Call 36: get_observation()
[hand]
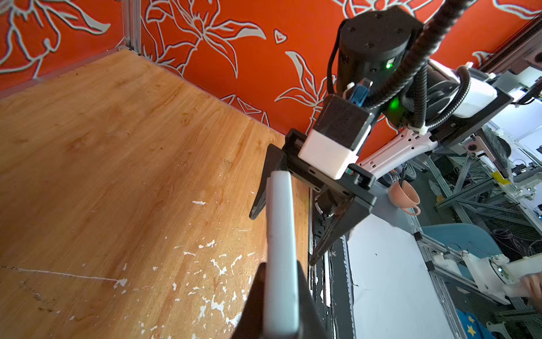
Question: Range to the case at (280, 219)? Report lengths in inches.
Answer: Roughly 3.1 inches

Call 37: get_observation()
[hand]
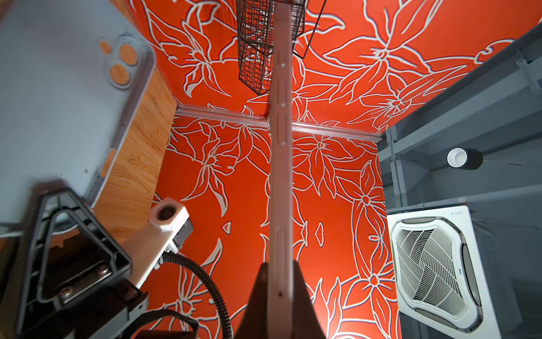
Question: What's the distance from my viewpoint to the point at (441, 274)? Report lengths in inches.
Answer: Roughly 65.1 inches

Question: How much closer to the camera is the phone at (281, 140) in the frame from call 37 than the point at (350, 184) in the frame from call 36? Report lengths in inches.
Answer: 4.8 inches

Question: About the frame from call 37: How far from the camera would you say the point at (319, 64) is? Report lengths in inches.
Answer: Roughly 22.8 inches

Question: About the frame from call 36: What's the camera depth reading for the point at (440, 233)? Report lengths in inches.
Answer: Roughly 47.6 inches

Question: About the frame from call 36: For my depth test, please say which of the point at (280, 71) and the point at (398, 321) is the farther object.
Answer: The point at (280, 71)

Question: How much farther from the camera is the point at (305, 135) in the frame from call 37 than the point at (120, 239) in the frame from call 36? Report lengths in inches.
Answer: 22.4 inches

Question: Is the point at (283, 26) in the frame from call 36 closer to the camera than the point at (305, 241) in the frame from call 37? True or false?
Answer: True

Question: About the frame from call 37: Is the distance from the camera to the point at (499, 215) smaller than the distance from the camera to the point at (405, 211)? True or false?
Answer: True

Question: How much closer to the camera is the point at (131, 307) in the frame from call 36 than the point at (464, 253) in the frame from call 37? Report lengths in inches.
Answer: 48.1 inches

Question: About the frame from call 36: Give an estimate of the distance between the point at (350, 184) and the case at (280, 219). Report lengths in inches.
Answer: Roughly 5.2 inches

